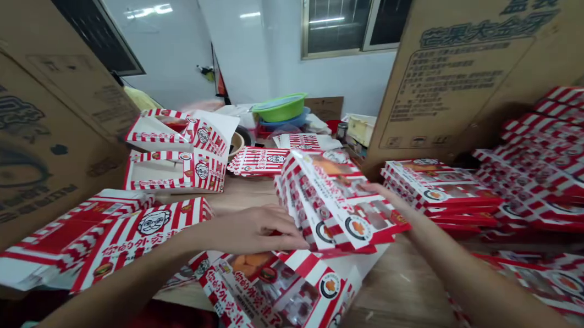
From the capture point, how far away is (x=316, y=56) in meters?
1.70

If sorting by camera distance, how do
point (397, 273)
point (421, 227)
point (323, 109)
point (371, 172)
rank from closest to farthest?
point (421, 227)
point (397, 273)
point (371, 172)
point (323, 109)

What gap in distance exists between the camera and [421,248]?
0.27 metres

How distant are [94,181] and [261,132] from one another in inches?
29.50

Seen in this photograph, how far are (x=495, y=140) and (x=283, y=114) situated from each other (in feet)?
2.42

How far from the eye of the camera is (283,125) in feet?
2.96

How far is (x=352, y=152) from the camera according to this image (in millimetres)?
762

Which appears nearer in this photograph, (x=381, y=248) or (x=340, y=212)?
(x=340, y=212)

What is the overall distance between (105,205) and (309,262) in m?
0.56

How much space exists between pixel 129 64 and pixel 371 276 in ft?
9.42

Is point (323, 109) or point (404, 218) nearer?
point (404, 218)

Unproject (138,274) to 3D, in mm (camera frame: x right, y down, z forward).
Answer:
(-151, 144, 149)

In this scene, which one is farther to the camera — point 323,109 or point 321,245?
point 323,109

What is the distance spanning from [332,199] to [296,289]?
0.20 m

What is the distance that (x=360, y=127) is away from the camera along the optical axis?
0.62 metres

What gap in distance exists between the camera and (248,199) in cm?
55.3

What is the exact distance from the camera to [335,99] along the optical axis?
1.91 metres

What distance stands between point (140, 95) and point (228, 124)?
1.15m

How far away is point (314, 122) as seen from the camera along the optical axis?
99.6 centimetres

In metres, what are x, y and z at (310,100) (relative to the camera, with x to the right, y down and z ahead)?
(0.185, -0.898, 1.938)

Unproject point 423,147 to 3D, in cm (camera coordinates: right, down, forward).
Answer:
(35.4, -5.7, 51.4)

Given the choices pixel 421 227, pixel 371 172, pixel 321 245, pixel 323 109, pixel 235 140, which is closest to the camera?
pixel 321 245

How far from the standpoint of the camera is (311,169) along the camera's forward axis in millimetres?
271
